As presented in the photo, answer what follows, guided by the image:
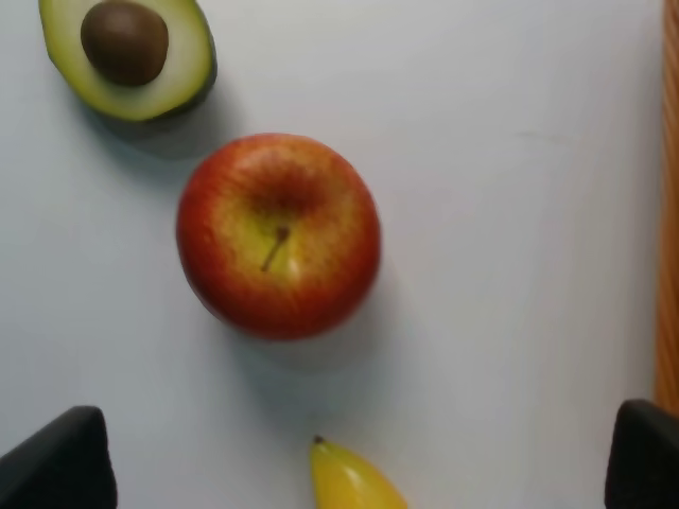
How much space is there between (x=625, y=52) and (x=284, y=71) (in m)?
0.160

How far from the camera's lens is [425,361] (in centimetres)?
29.3

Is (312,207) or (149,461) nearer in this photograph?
(312,207)

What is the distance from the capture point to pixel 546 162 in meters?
0.303

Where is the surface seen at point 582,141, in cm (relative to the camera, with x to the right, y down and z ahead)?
(11.3, -5.4, 30.5)

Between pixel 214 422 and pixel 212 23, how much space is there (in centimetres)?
18.3

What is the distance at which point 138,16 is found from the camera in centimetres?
25.1

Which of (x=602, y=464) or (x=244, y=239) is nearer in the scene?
(x=244, y=239)

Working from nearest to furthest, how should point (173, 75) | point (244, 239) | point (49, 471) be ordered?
point (49, 471)
point (244, 239)
point (173, 75)

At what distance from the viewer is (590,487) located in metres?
0.290

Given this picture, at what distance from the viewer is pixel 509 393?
29.3 cm

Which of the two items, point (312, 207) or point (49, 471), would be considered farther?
point (312, 207)

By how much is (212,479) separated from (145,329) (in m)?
0.073

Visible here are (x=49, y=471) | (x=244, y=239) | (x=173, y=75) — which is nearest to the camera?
(x=49, y=471)

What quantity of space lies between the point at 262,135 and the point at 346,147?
6.5 centimetres

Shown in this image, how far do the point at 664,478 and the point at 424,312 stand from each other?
0.197 m

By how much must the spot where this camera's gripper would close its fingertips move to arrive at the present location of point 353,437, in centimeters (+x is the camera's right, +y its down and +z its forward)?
(0.3, 5.1, 16.9)

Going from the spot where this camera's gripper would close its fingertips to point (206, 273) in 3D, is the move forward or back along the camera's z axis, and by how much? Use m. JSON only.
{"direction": "forward", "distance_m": 0.104}

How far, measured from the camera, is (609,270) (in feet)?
0.986

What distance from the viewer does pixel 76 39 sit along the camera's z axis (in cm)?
26.6

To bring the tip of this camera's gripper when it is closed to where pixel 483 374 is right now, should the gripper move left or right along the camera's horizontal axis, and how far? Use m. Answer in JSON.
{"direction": "right", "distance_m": 0.061}

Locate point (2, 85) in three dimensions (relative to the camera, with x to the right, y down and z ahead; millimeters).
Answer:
(-156, -79, 300)

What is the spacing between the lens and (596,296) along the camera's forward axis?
11.79 inches

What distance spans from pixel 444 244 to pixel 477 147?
48 millimetres

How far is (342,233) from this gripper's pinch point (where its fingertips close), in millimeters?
116

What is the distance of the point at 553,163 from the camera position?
0.995 feet

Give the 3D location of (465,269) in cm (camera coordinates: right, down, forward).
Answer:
(5.6, 0.6, 29.7)
